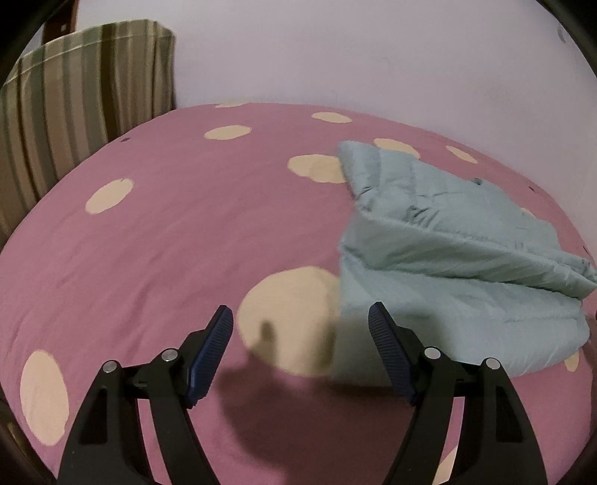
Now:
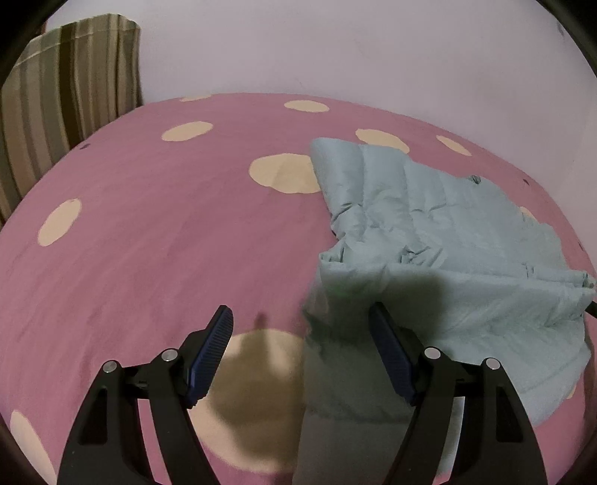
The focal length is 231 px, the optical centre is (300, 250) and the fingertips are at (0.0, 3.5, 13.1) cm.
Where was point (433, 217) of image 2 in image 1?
[434, 200]
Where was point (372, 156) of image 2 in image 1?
[386, 154]
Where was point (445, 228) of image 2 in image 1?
[444, 208]
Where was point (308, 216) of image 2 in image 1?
[336, 199]
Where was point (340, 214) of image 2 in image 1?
[361, 194]
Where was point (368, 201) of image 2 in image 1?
[383, 186]
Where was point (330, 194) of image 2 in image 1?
[354, 181]
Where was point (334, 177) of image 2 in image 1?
[357, 168]
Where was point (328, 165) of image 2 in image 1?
[352, 160]
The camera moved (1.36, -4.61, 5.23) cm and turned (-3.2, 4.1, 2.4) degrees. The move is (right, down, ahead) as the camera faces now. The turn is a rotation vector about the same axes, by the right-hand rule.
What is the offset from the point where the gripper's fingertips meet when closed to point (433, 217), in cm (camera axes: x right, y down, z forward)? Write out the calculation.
Same point in image 1: (434, 200)
Lens distortion: too large to triangulate
Depth by eye ≈ 19.5 cm
Right of the camera ≈ 12.8 cm
Down from the camera ≈ -3.3 cm
Offset = (right, down, depth) − fingertips = (12.8, -3.3, 19.5) − (0.0, 3.5, 13.1) = (12.8, -6.8, 6.4) cm
Is that point where the fingertips would close? no
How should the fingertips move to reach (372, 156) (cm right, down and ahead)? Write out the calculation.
Same point in image 1: (386, 154)
Lens distortion: too large to triangulate
Depth by eye ≈ 22.7 cm
Right of the camera ≈ 7.7 cm
Down from the camera ≈ -10.2 cm
Offset = (right, down, depth) − fingertips = (7.7, -10.2, 22.7) − (0.0, 3.5, 13.1) = (7.7, -13.7, 9.6) cm
Is that point where the fingertips would close? no
